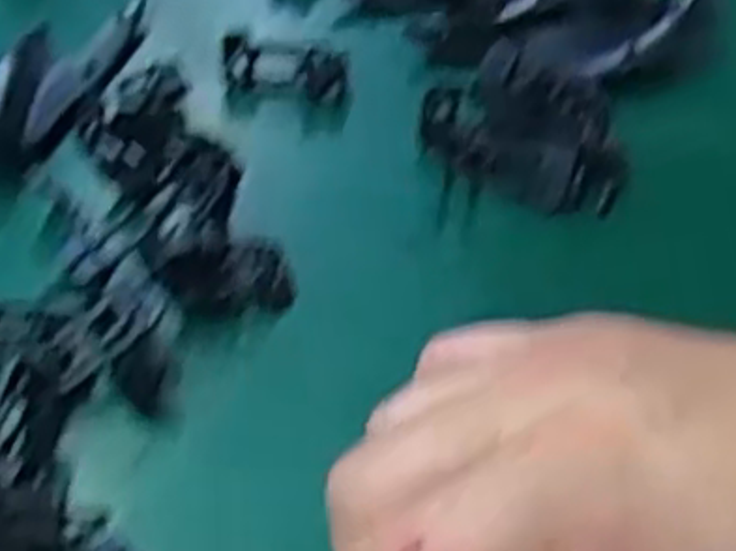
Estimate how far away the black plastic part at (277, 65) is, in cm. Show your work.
Endpoints: (221, 62), (348, 77)
Real size ≈ 4.4 cm
Size in pixels = √((348 - 221)² + (77 - 62)²) = 128 px
Focal length ≈ 1270 px
Depth = focal length · real size / size in pixels = 1270 · 4.4 / 128 = 43.7 cm
